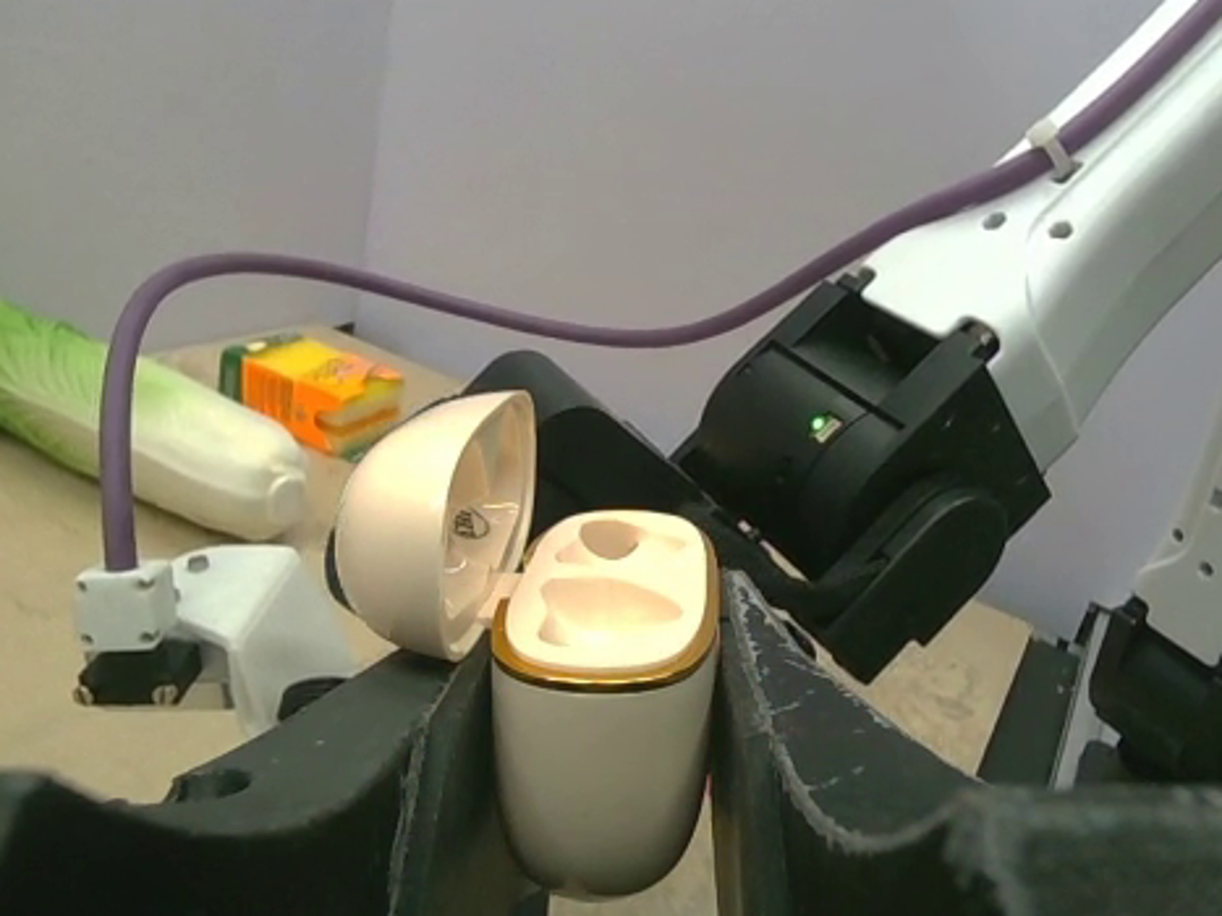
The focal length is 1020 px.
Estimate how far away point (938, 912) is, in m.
0.036
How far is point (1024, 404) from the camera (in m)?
0.252
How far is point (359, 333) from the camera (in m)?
1.032
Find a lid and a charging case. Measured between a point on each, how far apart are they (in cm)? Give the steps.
Lid: at (435, 506), depth ~ 9.8 cm
Charging case: at (597, 616), depth ~ 10.7 cm
Offset in the image plane ~ 1.9 cm
Depth offset = 10.7 - 9.8 = 0.9 cm
Total distance = sqrt(offset in the image plane**2 + depth offset**2) = sqrt(1.9**2 + 0.9**2) = 2.1 cm
